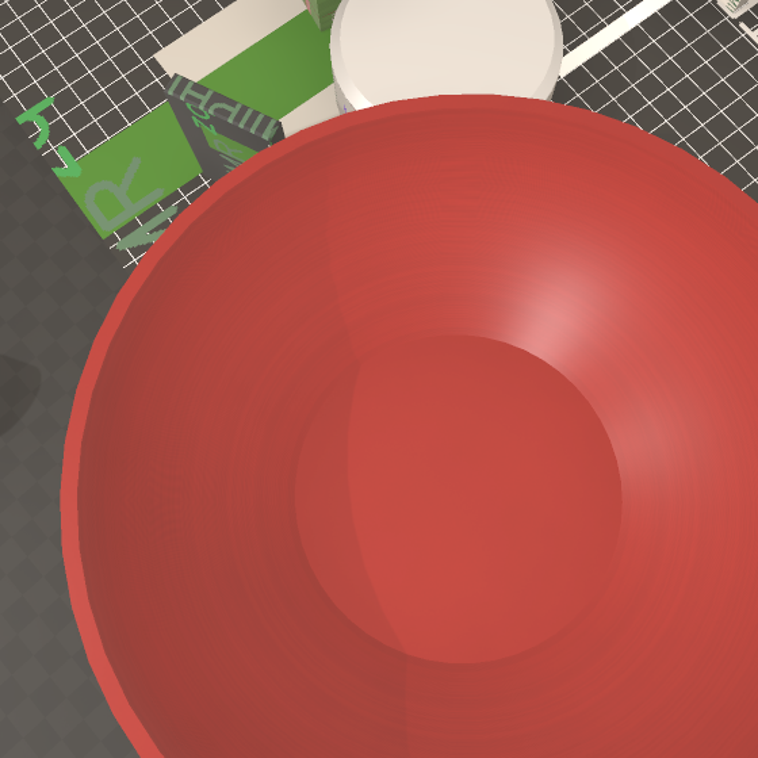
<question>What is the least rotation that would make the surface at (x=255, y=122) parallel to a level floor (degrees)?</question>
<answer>1</answer>
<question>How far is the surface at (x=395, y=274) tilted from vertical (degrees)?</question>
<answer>48</answer>
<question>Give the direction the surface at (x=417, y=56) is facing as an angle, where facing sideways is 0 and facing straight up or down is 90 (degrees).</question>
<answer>90</answer>
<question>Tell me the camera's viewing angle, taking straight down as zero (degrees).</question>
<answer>13</answer>
